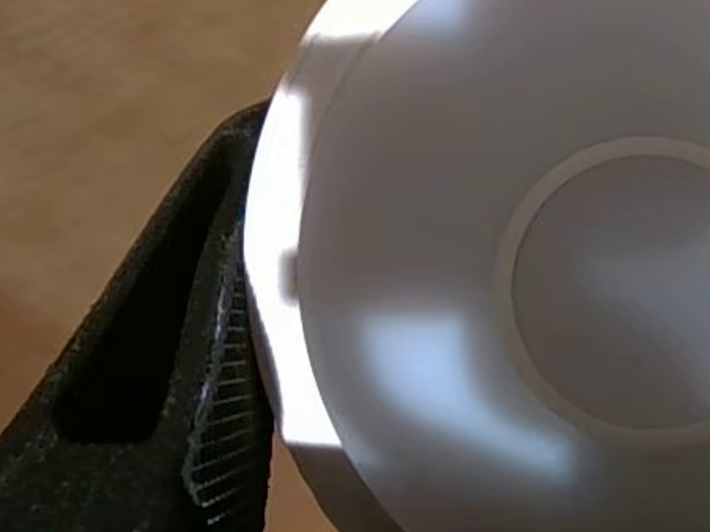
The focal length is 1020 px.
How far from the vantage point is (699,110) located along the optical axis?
0.08 metres

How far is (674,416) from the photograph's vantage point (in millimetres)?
81

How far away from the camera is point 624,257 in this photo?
0.266 ft

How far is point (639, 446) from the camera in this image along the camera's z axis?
0.08 m

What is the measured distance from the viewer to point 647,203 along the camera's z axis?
80 mm

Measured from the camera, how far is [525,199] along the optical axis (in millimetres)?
84

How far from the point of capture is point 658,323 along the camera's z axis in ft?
0.27

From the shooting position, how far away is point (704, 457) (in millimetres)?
81

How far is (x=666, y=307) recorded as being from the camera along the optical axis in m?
0.08

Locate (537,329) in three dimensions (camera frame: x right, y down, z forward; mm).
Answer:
(16, 5, 85)
